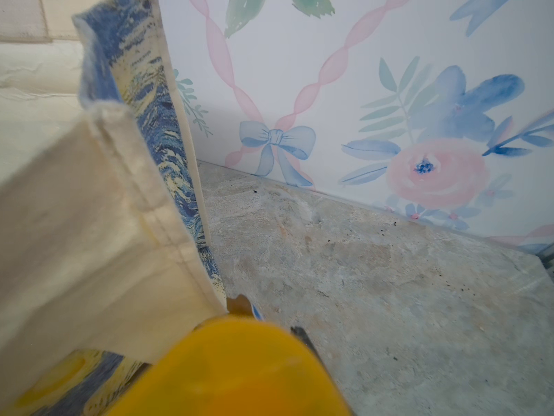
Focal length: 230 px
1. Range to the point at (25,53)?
~14.3 centimeters
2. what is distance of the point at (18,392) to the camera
~8.4 centimeters
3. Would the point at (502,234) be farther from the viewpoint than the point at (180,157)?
yes
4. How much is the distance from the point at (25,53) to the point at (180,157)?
~11.9 centimeters
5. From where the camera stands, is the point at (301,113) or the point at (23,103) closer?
the point at (23,103)
